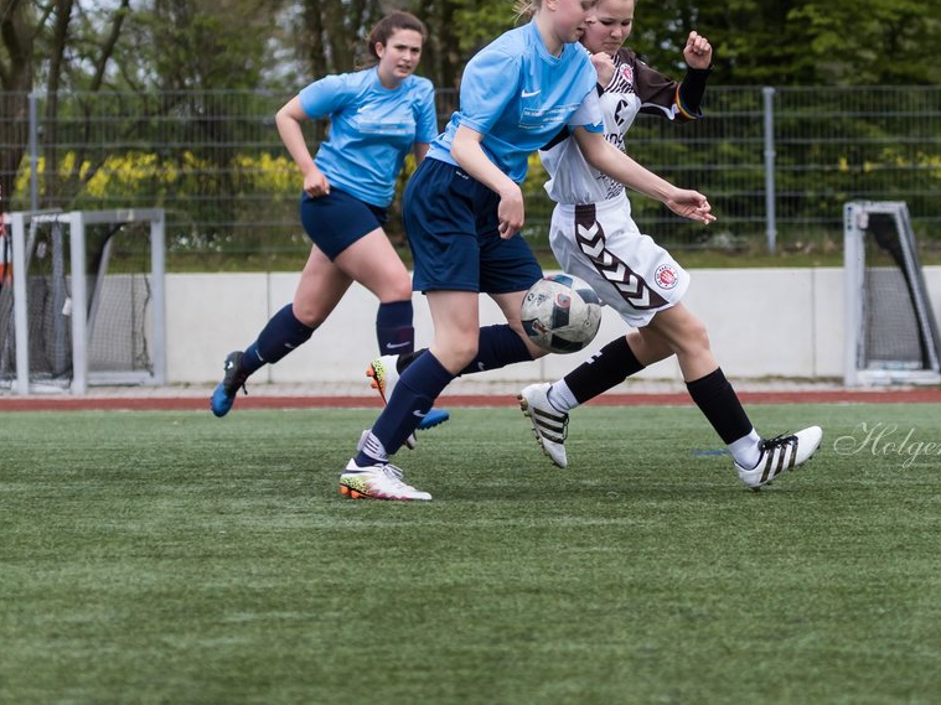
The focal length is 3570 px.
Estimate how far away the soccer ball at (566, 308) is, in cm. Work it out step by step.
Edges: (561, 272), (561, 354)
Actual size ≈ 26.9 cm
Size in the image = 354 - 272 = 82 px
Depth = focal length × actual size / size in the image = 3570 × 26.9 / 82 = 1171.1 cm
